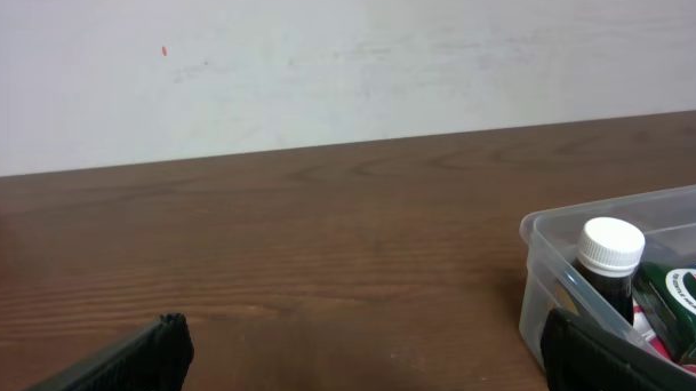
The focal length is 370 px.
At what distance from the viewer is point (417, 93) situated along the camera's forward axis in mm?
573

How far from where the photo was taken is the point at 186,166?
587mm

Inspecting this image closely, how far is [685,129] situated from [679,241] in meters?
0.420

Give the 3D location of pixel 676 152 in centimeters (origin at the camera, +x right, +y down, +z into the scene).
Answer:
(46.4, -6.1, 50.8)

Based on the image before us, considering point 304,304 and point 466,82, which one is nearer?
point 304,304

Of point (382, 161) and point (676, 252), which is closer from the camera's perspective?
point (676, 252)

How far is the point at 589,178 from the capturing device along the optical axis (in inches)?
18.35

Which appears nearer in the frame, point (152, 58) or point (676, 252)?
point (676, 252)

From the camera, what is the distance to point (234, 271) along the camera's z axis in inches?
14.52

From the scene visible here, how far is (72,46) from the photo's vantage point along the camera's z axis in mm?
498

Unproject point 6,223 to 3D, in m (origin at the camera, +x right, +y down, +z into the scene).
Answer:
(-0.435, 0.036, 0.479)

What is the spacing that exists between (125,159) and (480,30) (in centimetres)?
57.8

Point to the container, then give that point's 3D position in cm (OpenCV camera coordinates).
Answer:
(538, 277), at (12.6, 5.4, 24.0)

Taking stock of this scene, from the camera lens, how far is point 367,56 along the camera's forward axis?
53.8 centimetres

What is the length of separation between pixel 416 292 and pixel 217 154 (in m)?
0.414

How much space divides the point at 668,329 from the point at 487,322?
11.3 centimetres

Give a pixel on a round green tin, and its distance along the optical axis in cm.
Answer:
(684, 292), 22.7 cm

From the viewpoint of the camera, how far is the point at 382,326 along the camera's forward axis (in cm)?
29.9

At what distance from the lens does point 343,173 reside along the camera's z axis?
1.729 ft
